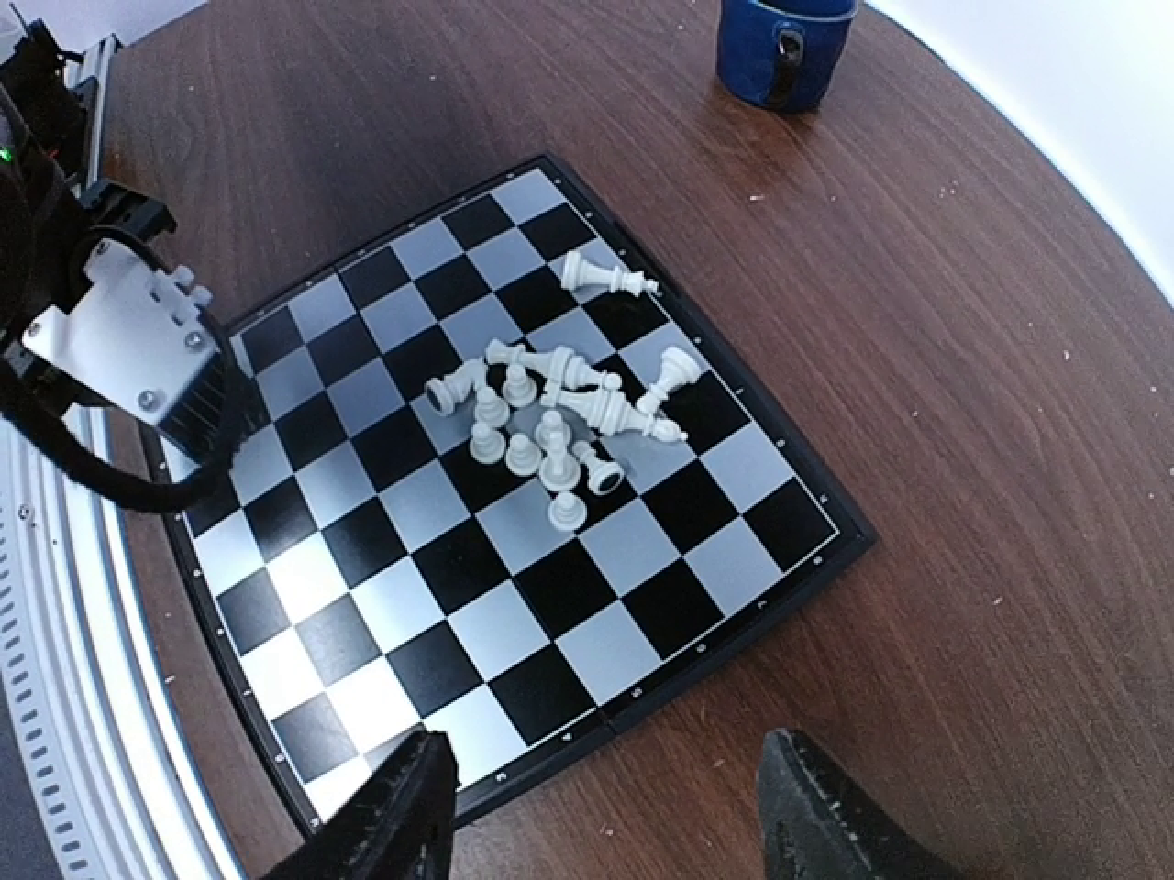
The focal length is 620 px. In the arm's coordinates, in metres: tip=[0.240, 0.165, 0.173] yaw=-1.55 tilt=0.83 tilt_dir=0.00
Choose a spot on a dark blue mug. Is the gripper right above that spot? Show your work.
Dark blue mug: pixel (780, 46)
Where the gripper would land: (598, 725)
Gap right in the image ≈ 0.111 m
Gap up in the image ≈ 0.342 m
Image right, in the arm's axes = (cos(yaw), sin(yaw)) = (cos(-1.55), sin(-1.55)) = (0.021, -1.000)
Image up, in the arm's axes = (-sin(yaw), cos(yaw)) = (1.000, 0.021)
Move = gap right * image right + gap up * image up = 0.111 * (0.021, -1.000) + 0.342 * (1.000, 0.021) = (0.344, -0.104) m
Goal = tip + move = (0.240, 0.165) + (0.344, -0.104) = (0.584, 0.061) m
Distance to move = sqrt(0.344^2 + (-0.104)^2) = 0.359 m
Lined up (within 0.02 m)? 0.359 >= 0.02, so no
